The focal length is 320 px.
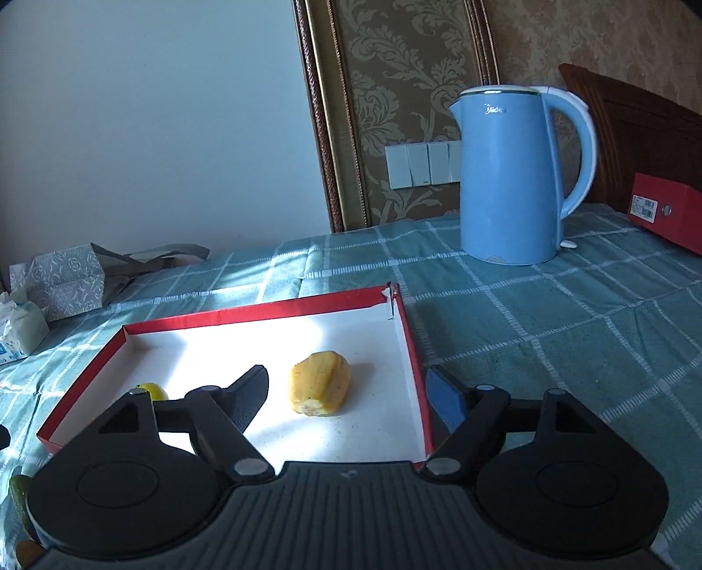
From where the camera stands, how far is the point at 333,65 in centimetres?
52.7

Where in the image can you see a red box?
(667, 215)

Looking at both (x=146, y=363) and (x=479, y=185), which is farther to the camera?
(x=479, y=185)

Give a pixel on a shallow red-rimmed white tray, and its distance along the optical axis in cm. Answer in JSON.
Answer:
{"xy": [246, 317], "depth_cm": 32.4}

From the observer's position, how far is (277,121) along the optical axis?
61.2 cm

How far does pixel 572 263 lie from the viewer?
0.37m

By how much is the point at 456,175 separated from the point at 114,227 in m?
0.85

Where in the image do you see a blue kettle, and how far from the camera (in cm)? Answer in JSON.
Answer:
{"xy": [513, 176], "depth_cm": 35.4}

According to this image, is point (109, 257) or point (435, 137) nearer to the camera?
point (109, 257)

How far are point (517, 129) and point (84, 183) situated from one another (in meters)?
0.97

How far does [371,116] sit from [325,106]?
9.4 cm

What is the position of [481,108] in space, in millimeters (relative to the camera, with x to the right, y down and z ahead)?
(166, -228, 339)

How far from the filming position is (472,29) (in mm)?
498

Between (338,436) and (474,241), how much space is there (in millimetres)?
325

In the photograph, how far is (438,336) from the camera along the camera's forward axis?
0.29 m

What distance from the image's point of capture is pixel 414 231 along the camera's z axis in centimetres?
54.1

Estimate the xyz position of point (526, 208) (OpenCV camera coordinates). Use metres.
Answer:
(0.225, -0.106, 0.362)

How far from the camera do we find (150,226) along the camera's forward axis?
69.7 centimetres

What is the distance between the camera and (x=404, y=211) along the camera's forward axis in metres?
0.67

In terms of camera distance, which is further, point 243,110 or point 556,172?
point 243,110
